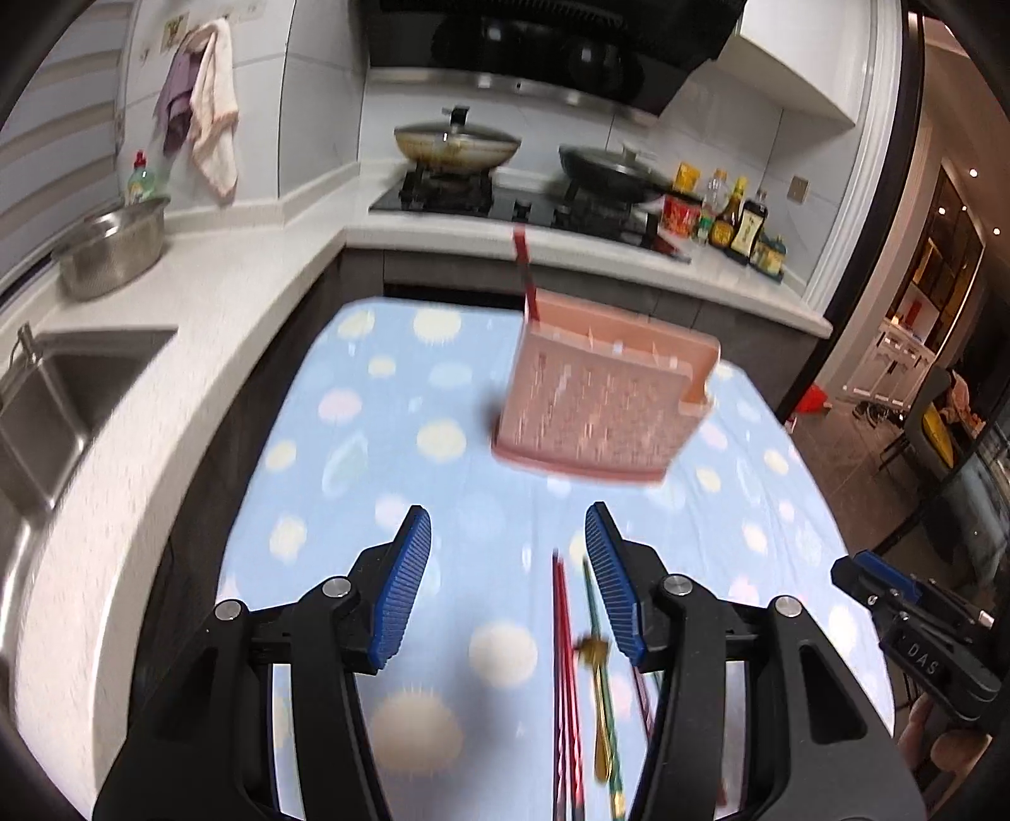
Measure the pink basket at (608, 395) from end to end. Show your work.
Actual size ≈ 15.8 cm
Edges: (587, 476), (631, 313)
Size in the image = √((631 - 587)² + (476 - 313)²) = 169 px
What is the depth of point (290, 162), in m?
0.572
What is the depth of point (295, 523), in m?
0.269
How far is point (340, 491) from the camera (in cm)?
30.2
